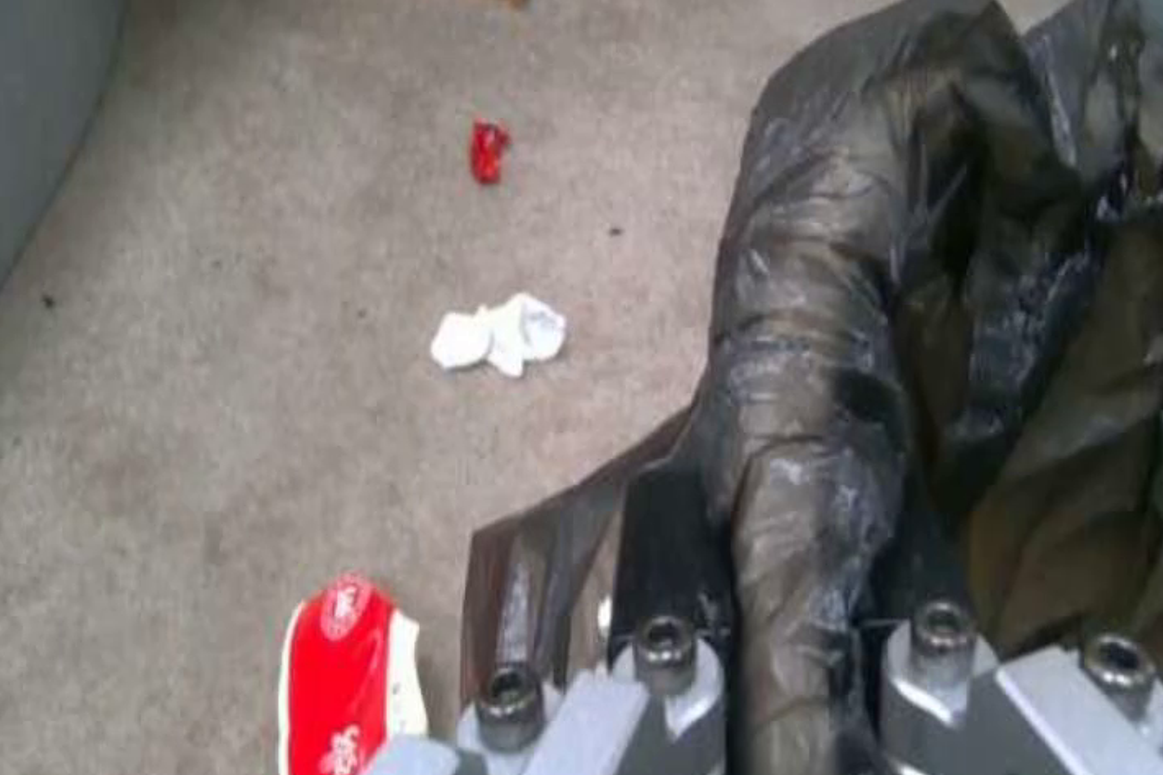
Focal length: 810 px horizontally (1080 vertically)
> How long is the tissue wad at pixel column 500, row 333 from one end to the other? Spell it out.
one hundred seventeen millimetres
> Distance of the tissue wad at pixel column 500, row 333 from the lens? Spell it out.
seven hundred six millimetres
